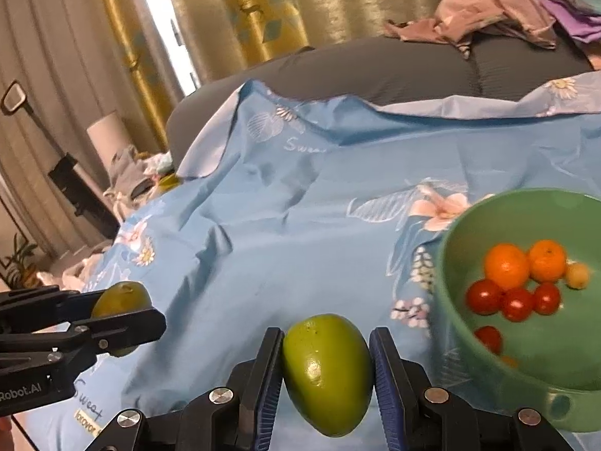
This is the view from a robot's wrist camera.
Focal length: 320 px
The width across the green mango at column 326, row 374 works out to three centimetres.
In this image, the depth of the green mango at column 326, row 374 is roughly ten centimetres.
